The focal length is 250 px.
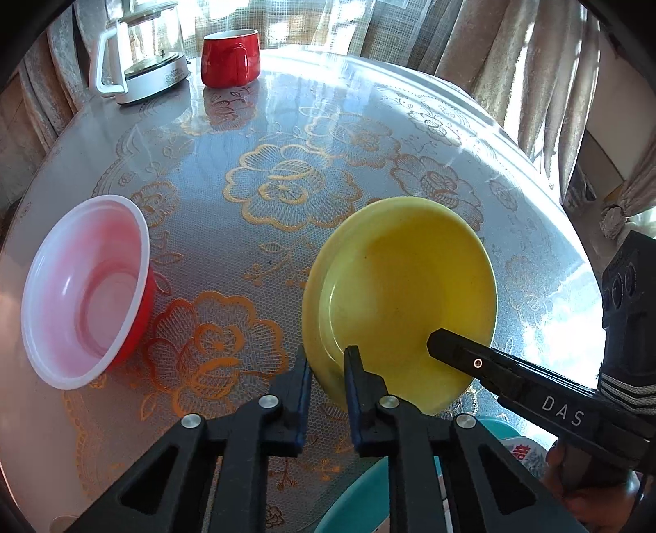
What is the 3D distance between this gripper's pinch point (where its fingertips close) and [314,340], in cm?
3.0

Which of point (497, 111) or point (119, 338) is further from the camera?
point (497, 111)

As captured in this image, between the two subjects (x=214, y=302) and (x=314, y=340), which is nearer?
(x=314, y=340)

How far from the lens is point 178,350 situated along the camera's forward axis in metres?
0.13

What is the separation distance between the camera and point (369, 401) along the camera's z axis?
8.1 cm

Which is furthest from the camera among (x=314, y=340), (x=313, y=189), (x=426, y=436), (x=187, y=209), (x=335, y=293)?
(x=313, y=189)

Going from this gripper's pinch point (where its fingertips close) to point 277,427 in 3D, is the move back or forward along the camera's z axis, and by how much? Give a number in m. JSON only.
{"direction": "back", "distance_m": 0.059}

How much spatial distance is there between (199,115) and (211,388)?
0.965ft

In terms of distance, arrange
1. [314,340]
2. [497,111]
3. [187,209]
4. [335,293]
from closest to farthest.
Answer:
[314,340], [335,293], [187,209], [497,111]

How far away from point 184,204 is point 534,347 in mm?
348

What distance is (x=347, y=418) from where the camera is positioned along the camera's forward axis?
0.449 feet

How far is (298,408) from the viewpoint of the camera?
78 millimetres

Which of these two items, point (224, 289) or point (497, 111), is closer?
point (224, 289)

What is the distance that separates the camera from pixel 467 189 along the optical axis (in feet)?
0.82

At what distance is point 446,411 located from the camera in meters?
0.15

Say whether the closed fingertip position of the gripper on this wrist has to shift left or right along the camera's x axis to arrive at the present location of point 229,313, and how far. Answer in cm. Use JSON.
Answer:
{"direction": "left", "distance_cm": 6.0}

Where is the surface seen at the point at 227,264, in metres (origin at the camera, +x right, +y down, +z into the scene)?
(-0.066, -0.015, 0.161)

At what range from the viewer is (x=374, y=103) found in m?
0.30

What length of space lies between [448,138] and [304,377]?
0.38 m

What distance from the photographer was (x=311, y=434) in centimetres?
13.0

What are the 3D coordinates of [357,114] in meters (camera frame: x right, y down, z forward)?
(0.041, -0.222, 0.270)

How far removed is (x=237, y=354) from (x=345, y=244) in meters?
0.09

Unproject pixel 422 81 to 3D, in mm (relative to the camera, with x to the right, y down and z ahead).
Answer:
(228, -486, 417)

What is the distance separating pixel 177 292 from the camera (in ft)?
0.48

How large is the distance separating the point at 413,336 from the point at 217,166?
21.2 centimetres

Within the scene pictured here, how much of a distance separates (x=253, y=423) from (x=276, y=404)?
12 millimetres

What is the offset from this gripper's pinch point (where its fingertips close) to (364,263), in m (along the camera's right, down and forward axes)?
(0.022, -0.047, 0.009)
